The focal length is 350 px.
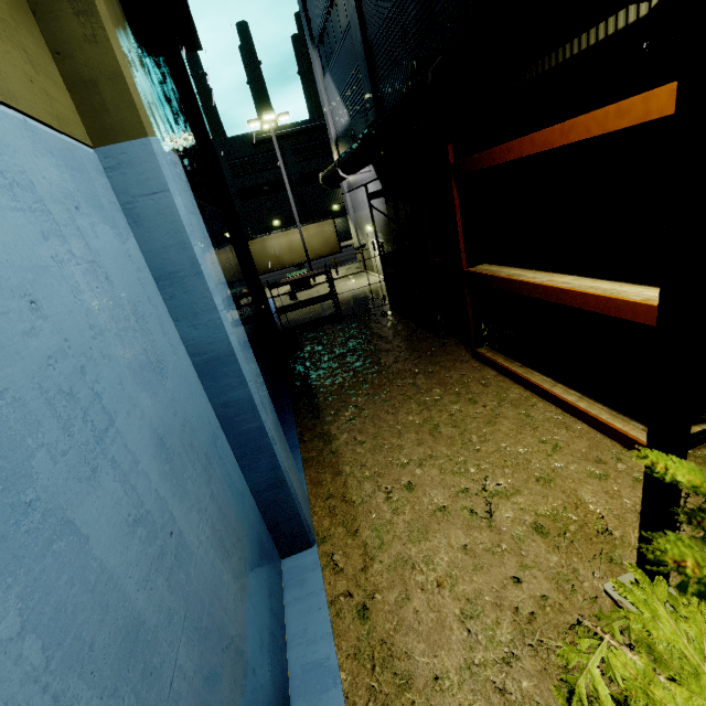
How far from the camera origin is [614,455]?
5117 mm

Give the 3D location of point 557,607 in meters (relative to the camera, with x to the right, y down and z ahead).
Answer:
(2.07, 2.57, 3.57)

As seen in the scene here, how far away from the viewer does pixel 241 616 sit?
2855 mm

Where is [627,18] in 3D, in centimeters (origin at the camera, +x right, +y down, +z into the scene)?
(401, -490, 517)

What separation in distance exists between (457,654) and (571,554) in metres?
1.71

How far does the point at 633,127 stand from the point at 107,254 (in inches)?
286

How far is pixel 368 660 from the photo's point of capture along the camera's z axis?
3.54 m

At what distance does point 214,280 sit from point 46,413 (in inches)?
92.0

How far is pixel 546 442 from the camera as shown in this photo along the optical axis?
5656 mm

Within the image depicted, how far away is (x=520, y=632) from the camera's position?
345cm

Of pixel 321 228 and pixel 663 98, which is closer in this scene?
pixel 663 98

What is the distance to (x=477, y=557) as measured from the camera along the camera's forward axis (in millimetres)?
4230

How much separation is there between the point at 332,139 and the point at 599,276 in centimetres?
2038

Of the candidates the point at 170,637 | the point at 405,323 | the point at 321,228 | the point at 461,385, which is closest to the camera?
the point at 170,637

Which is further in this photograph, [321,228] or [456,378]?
[321,228]

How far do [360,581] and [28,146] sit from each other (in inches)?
196

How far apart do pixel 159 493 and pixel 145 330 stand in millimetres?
1284

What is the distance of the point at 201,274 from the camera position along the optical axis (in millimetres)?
3449

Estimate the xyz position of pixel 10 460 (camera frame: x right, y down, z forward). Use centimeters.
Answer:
(-124, 39, 127)

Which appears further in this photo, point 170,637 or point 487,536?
point 487,536

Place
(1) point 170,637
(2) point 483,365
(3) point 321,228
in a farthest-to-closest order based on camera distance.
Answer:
1. (3) point 321,228
2. (2) point 483,365
3. (1) point 170,637

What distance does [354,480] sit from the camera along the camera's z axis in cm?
593

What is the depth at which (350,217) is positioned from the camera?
23.2 meters
